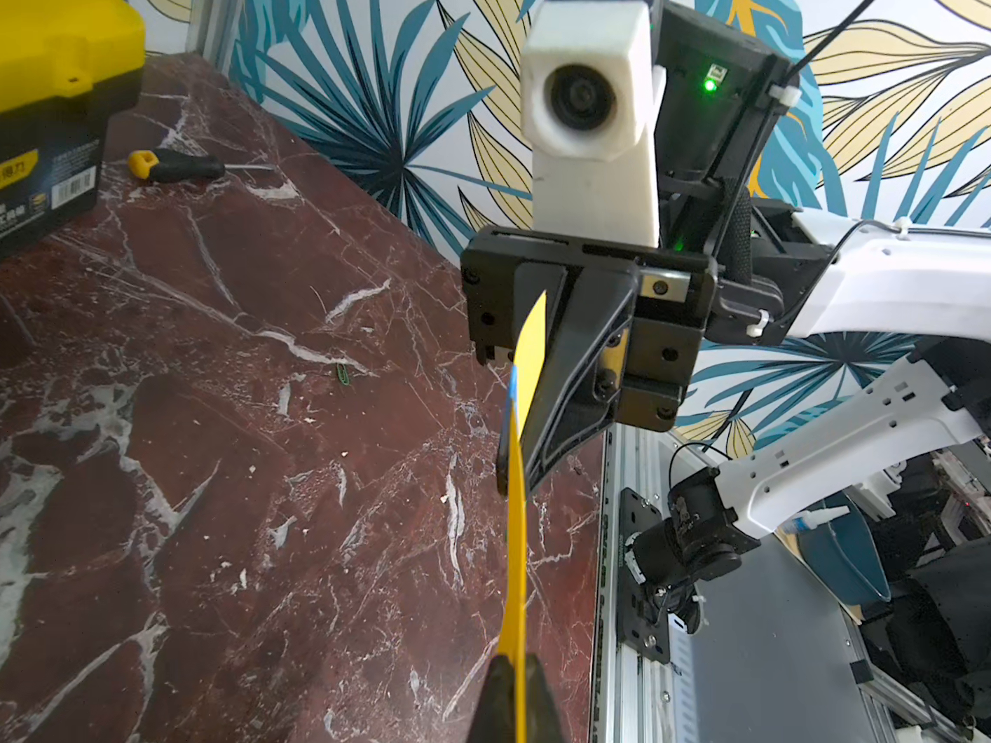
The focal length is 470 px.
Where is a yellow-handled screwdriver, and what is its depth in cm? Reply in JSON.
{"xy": [157, 165], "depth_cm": 43.4}
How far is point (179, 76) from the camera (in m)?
0.55
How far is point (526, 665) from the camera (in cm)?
8.8
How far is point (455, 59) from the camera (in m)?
0.58
